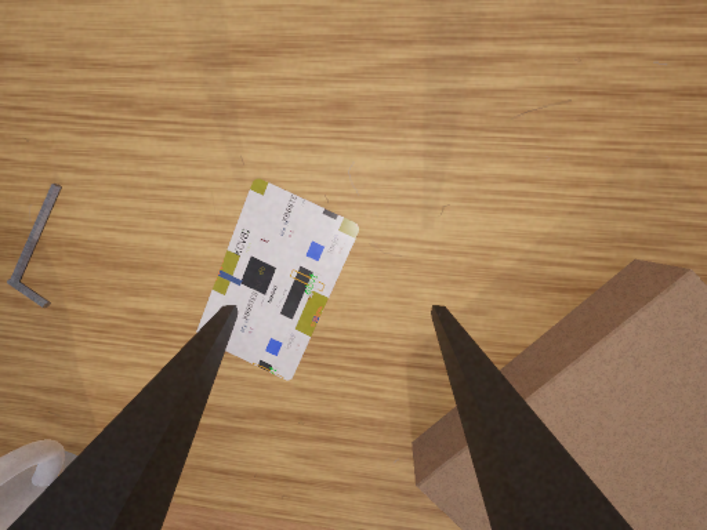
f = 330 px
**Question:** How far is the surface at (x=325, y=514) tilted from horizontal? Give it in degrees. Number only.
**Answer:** 0

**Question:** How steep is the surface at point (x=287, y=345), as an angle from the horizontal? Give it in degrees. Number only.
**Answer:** 0

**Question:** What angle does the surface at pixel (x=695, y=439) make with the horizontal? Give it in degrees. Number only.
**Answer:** 0

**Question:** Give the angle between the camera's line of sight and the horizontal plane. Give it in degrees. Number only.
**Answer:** 79

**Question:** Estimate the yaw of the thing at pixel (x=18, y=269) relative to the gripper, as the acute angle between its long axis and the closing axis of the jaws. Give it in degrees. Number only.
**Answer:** 57

